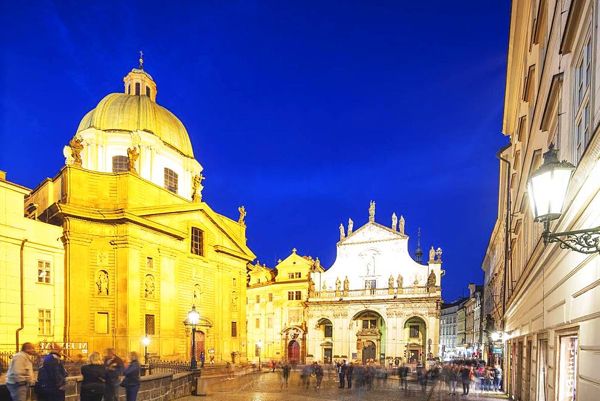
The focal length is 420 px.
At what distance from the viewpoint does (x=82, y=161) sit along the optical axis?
35.4m

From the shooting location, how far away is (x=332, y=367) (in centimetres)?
3861

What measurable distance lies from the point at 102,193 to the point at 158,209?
147 inches

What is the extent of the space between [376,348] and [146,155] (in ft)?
109

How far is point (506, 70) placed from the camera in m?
19.3

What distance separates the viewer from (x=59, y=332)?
24.5m

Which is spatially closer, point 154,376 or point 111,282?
point 154,376

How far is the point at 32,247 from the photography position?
23.5 meters

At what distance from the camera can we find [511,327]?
18.7 meters

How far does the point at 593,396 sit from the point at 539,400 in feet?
18.3

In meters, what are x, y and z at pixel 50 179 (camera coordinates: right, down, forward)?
(-17.16, -1.44, 29.01)

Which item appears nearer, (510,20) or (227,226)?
(510,20)

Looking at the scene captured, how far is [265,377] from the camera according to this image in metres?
30.6

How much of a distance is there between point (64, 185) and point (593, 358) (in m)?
29.3

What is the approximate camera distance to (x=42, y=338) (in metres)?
23.5

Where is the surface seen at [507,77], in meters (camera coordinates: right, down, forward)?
(9.68, -5.74, 19.79)

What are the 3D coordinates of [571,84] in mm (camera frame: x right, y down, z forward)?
(4086, -1739, 6378)

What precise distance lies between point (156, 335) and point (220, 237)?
34.9ft

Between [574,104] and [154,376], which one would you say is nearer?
[574,104]

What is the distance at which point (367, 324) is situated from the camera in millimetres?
51314

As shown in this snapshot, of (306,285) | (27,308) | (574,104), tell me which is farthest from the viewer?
(306,285)

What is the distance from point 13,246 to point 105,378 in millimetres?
18105

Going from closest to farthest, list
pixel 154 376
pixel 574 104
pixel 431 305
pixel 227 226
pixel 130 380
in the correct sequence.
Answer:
pixel 574 104 → pixel 130 380 → pixel 154 376 → pixel 227 226 → pixel 431 305
